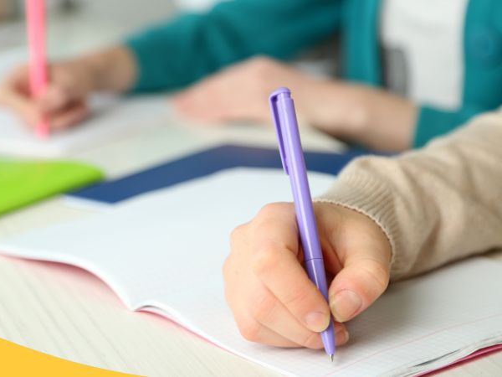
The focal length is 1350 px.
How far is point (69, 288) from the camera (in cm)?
80.9
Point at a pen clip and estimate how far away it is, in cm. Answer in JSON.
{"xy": [279, 129], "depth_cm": 68.3}
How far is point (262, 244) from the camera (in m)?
0.697
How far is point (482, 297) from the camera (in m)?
0.763
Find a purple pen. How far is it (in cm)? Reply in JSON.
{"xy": [299, 196], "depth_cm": 69.4}
